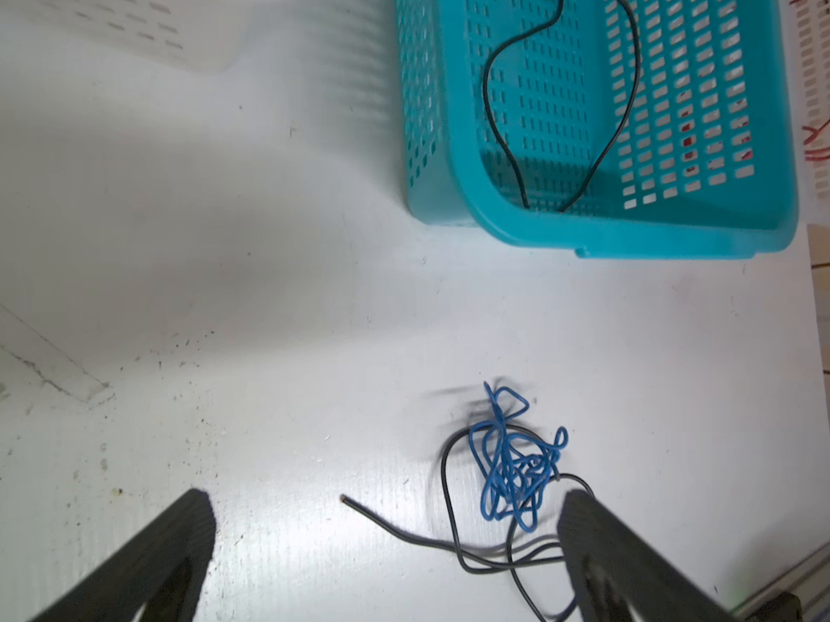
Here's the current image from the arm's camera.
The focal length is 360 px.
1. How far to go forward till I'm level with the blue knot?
102 millimeters
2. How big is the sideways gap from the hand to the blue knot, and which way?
86 millimeters right
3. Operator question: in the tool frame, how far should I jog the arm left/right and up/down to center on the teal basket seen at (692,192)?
222 millimeters right, then 41 millimeters up
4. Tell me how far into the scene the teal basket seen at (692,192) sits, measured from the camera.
259 millimeters
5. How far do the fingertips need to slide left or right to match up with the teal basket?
222 millimeters right
